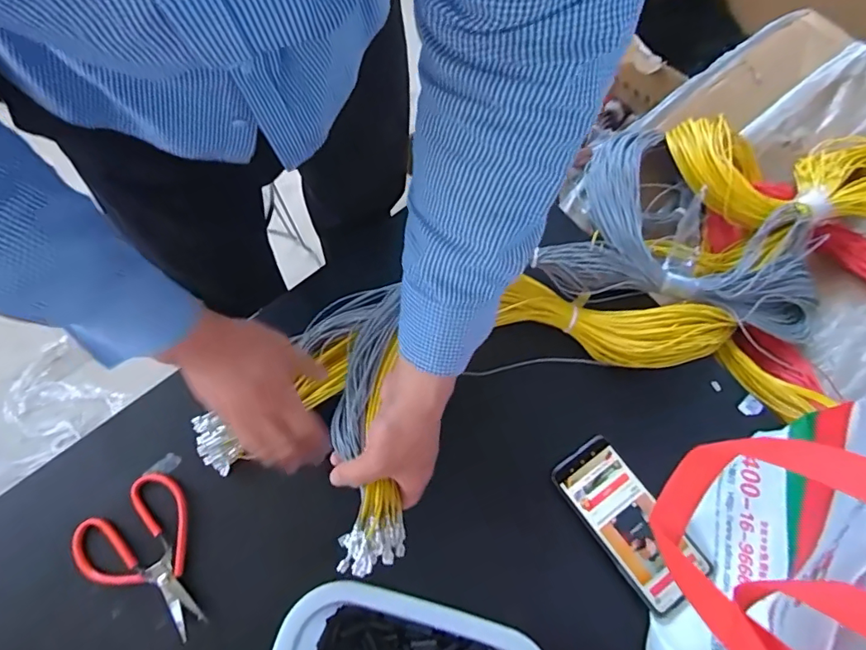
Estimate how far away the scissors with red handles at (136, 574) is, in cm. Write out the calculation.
Edges: (180, 485), (181, 640)
Actual size parallel to the image plane ≈ 15.5 cm
Size in the image = √((181 - 180)² + (640 - 485)²) = 155 px
Focal length ≈ 500 px
Depth = focal length · actual size / size in the image = 500 · 15.5 / 155 = 50.0 cm
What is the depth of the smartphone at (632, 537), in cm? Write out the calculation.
Edges: (563, 460), (682, 601)
Actual size parallel to the image plane ≈ 19.2 cm
Size in the image = √((682 - 563)² + (601 - 460)²) = 185 px
Depth = focal length · actual size / size in the image = 500 · 19.2 / 185 = 51.9 cm
